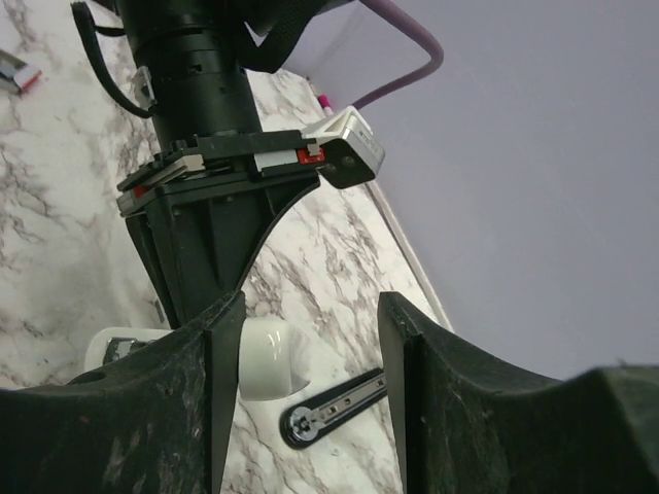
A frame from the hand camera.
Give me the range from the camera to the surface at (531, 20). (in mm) 566 mm
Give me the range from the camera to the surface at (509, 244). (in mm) 587 mm
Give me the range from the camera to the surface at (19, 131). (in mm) 351 mm
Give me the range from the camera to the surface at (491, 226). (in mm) 605 mm
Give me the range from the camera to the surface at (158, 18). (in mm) 195 mm
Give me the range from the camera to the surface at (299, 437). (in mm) 342 mm
